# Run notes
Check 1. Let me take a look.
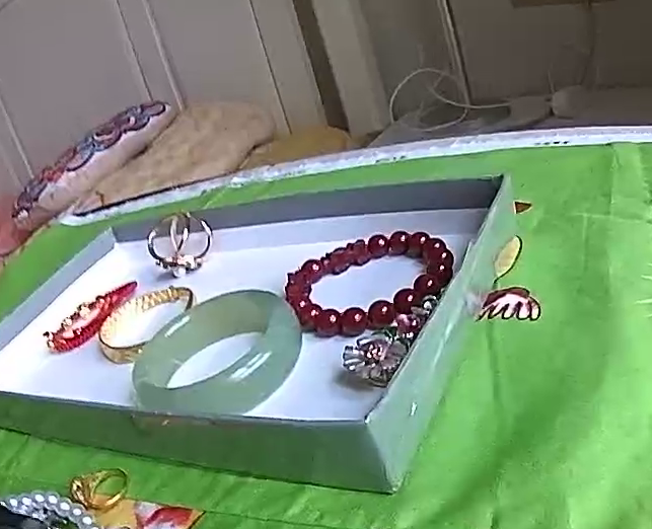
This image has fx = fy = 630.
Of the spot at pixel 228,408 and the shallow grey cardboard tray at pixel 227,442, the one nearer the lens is the shallow grey cardboard tray at pixel 227,442.
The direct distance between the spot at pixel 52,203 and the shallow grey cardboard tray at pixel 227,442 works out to 990mm.
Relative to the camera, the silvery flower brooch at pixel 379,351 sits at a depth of 226mm.
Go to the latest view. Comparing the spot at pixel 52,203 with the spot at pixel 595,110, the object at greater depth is the spot at pixel 52,203.
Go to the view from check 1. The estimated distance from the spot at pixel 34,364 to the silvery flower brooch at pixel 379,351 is 244mm.
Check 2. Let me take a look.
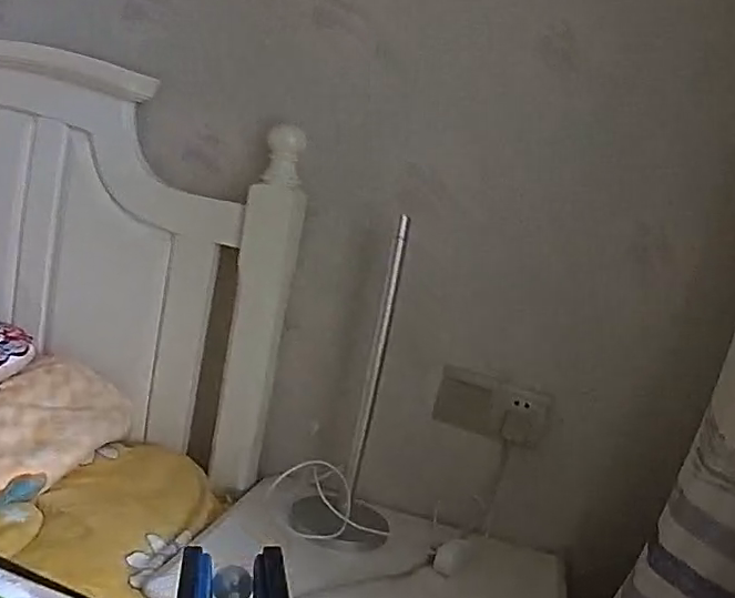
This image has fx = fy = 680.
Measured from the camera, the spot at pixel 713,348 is 948mm away.
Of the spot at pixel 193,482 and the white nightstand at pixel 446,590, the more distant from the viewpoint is the spot at pixel 193,482.
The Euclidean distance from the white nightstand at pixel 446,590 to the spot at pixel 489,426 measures 274mm.
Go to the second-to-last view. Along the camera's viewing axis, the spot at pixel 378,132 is 1137mm out.
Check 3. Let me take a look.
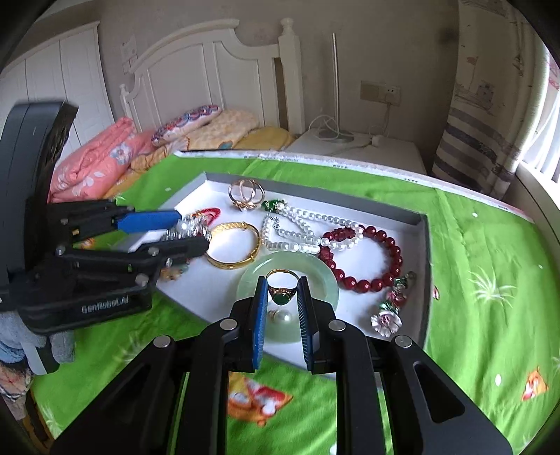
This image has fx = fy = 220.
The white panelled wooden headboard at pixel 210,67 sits 852mm from the camera.
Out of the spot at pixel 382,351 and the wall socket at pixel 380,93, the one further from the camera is the wall socket at pixel 380,93.
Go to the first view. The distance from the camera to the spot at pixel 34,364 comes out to 359mm.
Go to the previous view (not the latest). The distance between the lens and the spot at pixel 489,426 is 1035mm.
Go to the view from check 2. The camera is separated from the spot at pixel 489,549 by 990mm.
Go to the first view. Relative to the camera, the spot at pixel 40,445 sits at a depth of 282mm.
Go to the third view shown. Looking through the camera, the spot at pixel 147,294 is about 89mm away.
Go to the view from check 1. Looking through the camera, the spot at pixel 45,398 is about 255mm away.
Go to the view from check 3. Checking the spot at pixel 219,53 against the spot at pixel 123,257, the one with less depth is the spot at pixel 123,257.
